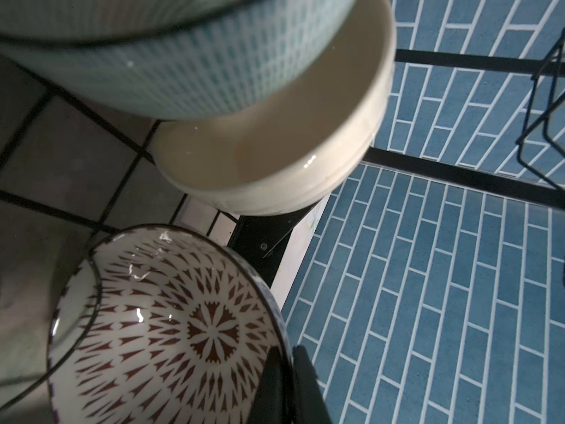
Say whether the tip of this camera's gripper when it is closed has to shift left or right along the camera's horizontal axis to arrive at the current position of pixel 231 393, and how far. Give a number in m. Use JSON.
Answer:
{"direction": "left", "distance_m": 0.026}

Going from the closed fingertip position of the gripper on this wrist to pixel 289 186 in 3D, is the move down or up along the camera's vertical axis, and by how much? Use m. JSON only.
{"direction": "up", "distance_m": 0.063}

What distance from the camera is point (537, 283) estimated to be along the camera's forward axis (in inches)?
18.20

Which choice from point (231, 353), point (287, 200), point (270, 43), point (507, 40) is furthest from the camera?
point (507, 40)

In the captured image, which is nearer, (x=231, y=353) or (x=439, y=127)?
(x=231, y=353)

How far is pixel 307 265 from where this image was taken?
0.58 m

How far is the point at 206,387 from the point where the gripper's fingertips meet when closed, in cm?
6.2

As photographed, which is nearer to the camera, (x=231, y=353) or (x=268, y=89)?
(x=268, y=89)

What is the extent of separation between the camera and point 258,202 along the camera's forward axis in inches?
3.55

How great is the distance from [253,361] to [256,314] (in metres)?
0.02

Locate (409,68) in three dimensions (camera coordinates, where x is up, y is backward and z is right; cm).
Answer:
(26.1, -47.4, 24.7)

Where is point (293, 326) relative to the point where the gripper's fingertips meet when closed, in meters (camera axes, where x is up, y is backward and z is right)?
(-0.185, -0.432, 0.025)

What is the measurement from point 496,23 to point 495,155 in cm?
26.2

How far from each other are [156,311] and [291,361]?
0.09 metres

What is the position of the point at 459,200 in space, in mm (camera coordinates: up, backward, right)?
(25, -577, 430)

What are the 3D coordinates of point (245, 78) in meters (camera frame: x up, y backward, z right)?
(0.026, -0.052, -0.008)

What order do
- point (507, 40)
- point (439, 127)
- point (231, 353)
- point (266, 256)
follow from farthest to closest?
point (439, 127) → point (507, 40) → point (266, 256) → point (231, 353)

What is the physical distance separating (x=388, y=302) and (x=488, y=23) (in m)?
0.48

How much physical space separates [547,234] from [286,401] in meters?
0.71

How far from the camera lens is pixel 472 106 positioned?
0.47m

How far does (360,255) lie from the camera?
0.57 meters

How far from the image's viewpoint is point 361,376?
45.2 cm

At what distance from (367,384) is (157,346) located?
1.499 feet

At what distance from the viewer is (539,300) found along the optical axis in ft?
1.47

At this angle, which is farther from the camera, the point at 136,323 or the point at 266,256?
the point at 266,256

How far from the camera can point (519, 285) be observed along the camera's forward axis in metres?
0.47

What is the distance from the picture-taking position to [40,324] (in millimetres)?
109
